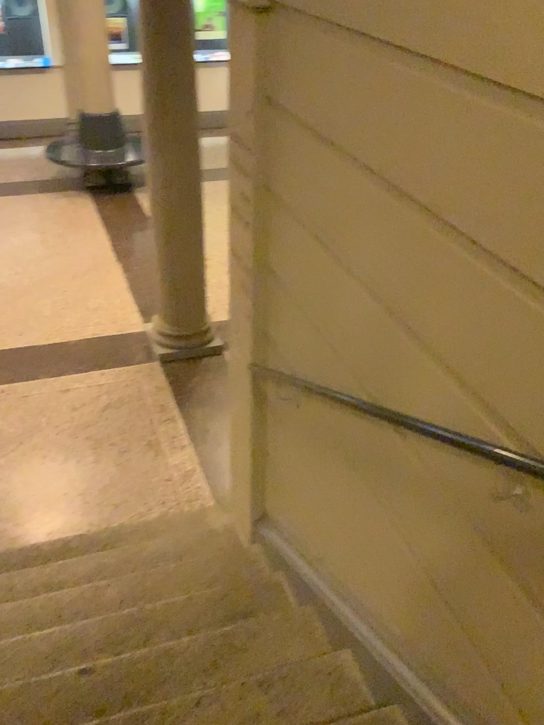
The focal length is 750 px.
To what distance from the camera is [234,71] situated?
8.64 ft

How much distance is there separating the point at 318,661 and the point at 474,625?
1001 millimetres

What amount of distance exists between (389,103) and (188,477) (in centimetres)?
341

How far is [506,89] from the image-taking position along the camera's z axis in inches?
51.9

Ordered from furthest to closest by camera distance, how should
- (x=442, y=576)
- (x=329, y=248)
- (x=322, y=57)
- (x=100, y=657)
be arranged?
(x=100, y=657), (x=329, y=248), (x=322, y=57), (x=442, y=576)

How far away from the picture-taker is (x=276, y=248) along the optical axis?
2.60 m

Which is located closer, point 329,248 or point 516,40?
point 516,40

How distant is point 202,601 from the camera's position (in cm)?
316

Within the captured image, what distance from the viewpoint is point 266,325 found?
2.83 meters

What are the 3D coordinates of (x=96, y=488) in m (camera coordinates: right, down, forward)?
(-1.08, 0.78, 4.65)

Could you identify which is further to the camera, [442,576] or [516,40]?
[442,576]

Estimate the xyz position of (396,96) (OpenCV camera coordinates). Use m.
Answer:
(0.28, -0.59, 1.68)

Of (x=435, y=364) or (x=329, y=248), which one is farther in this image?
(x=329, y=248)

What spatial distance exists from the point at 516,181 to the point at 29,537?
3.54 m

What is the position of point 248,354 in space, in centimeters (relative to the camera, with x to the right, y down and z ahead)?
(-10, -3, 304)

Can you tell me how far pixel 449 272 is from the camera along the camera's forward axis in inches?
62.6

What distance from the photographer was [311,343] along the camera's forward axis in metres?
2.42

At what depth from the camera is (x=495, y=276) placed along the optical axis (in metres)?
1.43

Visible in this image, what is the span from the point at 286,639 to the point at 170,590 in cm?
75

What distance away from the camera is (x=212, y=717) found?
231 centimetres

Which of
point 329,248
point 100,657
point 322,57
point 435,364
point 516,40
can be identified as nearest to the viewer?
point 516,40

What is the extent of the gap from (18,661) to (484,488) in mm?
2070

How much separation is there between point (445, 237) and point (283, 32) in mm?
1053
